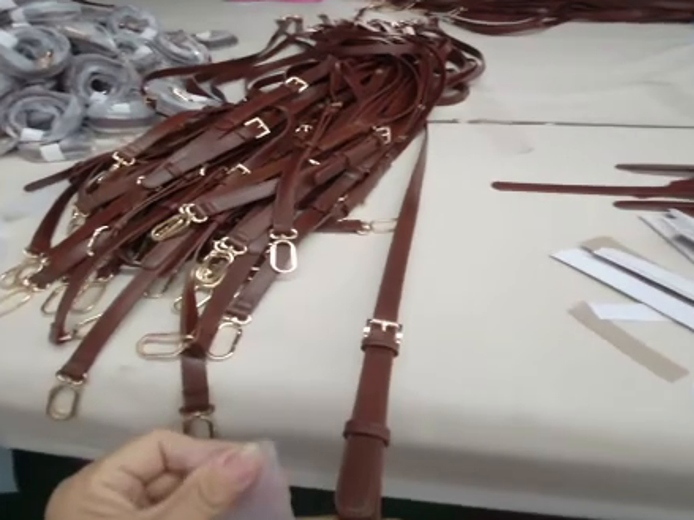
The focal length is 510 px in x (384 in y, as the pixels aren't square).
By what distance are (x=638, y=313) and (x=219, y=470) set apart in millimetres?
384

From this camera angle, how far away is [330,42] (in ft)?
3.07

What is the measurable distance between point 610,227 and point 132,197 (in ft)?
1.60

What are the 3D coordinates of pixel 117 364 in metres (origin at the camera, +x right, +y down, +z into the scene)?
(-0.183, 0.108, 0.405)

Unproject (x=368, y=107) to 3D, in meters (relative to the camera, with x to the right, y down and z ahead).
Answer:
(0.027, -0.271, 0.652)

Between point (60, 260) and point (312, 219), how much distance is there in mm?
254

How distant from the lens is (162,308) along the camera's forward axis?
1.429 ft

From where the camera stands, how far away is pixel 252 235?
1.550 ft

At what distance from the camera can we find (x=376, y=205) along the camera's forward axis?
1.896 feet

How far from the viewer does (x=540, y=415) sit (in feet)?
1.36

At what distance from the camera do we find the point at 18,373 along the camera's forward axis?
389mm

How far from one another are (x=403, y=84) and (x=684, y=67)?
0.55m

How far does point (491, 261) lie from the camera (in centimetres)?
51.5

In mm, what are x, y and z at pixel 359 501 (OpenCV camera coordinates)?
(2, 144, 267)

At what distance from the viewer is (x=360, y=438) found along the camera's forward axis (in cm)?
30.0

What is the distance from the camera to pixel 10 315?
423 mm

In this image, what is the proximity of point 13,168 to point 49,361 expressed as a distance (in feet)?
1.19
